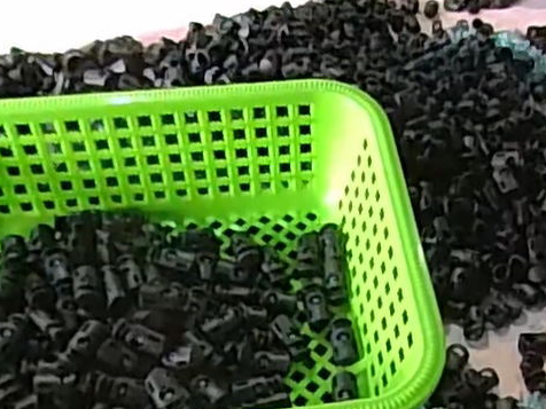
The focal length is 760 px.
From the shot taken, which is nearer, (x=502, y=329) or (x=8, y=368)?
(x=8, y=368)

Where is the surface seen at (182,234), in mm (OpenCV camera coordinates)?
(-54, 19, 481)

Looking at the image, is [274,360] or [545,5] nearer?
[274,360]

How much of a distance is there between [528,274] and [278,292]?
0.162 m

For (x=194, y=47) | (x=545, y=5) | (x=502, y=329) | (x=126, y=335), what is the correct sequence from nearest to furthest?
(x=126, y=335) < (x=502, y=329) < (x=194, y=47) < (x=545, y=5)

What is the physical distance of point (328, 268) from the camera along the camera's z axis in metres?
0.461

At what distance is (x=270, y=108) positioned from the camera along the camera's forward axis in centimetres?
46.5

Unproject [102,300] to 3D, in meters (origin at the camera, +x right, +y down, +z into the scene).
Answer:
(-0.091, 0.053, 0.429)

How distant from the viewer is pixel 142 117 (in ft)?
1.518

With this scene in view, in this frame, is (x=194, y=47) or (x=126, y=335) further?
(x=194, y=47)

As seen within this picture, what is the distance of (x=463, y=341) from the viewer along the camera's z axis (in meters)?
0.452

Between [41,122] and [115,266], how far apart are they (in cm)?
9.1

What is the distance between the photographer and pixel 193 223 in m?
0.499

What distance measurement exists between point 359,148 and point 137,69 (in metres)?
0.183

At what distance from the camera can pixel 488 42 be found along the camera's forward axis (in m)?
0.657

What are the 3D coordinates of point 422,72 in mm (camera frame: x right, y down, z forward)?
(121, -107, 617)

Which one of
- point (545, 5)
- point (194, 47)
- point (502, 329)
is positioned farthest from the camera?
point (545, 5)

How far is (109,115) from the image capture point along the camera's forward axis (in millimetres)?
460

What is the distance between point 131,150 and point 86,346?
124 millimetres

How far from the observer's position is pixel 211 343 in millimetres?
420

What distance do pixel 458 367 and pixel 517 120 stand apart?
0.211 metres

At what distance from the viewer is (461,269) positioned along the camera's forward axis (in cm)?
47.1

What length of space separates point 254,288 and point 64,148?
0.136 metres
